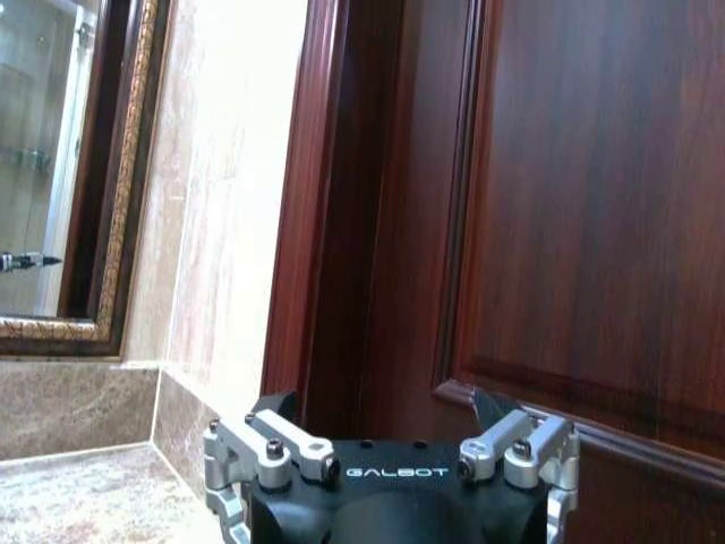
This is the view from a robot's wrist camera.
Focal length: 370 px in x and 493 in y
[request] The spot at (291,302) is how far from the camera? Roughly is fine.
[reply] 0.49 meters
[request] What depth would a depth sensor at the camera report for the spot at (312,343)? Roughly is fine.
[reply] 0.49 meters
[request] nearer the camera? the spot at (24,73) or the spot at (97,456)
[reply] the spot at (97,456)
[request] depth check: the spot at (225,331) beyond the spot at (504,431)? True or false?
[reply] true
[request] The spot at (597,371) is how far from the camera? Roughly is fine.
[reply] 0.36 meters
